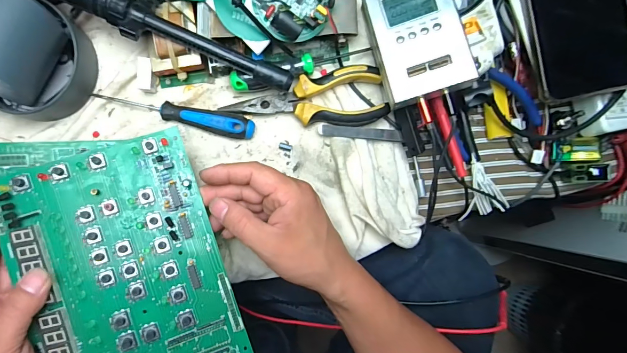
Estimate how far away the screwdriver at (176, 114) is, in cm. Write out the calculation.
Edge pixels: (93, 95), (254, 131)
True span parallel to the image plane ≈ 16.3 cm
Span in the image = √((254 - 93)² + (131 - 95)²) = 165 px
Focal length ≈ 350 px
Distance from the camera = focal length · true span / span in the image = 350 · 16.3 / 165 = 34.6 cm
